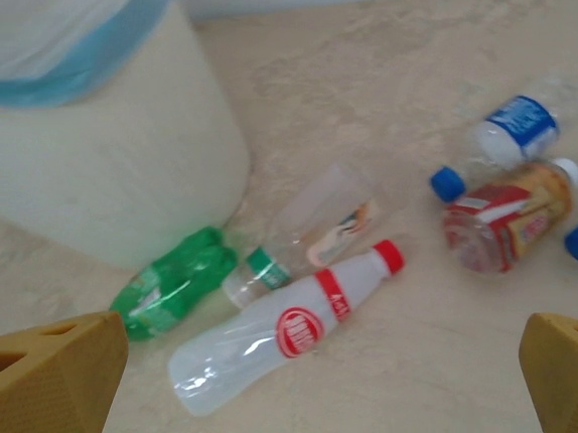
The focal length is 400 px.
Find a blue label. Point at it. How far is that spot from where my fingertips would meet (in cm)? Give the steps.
Where the fingertips would meet: at (322, 331), depth: about 9.4 cm
Blue label: at (522, 116), depth: about 34.5 cm
Forward = object depth - fingertip depth = 34.5 - 9.4 = 25.1 cm
Right of the fingertips: about 17.7 cm
Down from the fingertips: about -9.7 cm
Distance = sqrt(forward^2 + right^2 + down^2) = sqrt(25.1^2 + 17.7^2 + (-9.7)^2) = 32.2 cm
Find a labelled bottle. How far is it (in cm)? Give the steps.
Location: (280, 326)
Edge pixels: (175, 392), (410, 241)
Apparent size = sqrt((410 - 175)^2 + (392 - 241)^2) = 279 px
Physical size: about 22.9 cm
Distance from the camera = focal length * physical size / apparent size = 400 * 22.9 / 279 = 32.8 cm
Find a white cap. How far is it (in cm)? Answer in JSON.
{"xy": [576, 175], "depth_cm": 33.9}
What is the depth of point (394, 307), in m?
0.34
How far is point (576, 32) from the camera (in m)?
0.46
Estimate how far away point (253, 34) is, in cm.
60.7
